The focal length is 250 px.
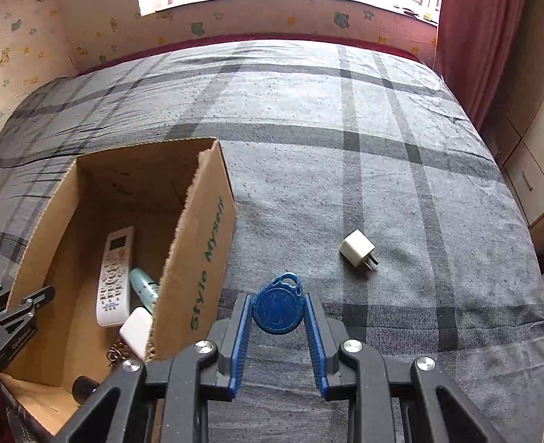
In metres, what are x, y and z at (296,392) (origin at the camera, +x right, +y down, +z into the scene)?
(0.022, 0.159, 0.189)

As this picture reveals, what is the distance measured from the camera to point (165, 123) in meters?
0.45

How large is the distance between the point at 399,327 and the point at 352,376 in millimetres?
199

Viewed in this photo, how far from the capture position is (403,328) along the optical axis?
217 millimetres

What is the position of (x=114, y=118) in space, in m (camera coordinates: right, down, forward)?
(-0.409, -0.272, 0.503)

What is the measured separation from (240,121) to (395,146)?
283 mm

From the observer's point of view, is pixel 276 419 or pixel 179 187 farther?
pixel 179 187

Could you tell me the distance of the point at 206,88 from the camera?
0.52 m

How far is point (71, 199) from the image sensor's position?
0.24 meters

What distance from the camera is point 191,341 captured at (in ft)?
0.54

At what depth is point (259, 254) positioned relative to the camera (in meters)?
0.28

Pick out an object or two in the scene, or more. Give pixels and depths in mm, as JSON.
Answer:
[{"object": "bed", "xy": [362, 167], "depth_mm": 351}, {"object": "cardboard box", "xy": [199, 255], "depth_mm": 189}]

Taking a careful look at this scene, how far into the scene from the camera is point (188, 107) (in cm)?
47.2

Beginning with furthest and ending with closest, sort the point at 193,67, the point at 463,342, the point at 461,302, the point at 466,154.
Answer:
1. the point at 193,67
2. the point at 466,154
3. the point at 461,302
4. the point at 463,342

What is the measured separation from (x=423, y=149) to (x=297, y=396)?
43.8 centimetres

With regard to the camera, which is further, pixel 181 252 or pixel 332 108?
pixel 332 108

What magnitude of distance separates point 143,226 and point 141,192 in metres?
0.05

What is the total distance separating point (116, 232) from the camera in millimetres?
292
